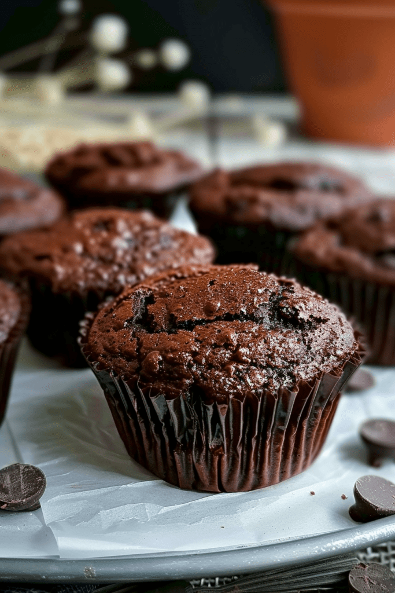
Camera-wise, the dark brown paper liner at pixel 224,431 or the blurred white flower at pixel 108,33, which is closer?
The dark brown paper liner.
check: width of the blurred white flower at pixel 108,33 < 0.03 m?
Yep.
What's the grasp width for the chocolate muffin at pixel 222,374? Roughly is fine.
About 0.07 m.
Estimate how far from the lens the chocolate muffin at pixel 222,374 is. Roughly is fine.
About 0.26 m.
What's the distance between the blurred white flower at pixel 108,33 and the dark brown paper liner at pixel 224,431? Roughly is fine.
About 0.32 m.
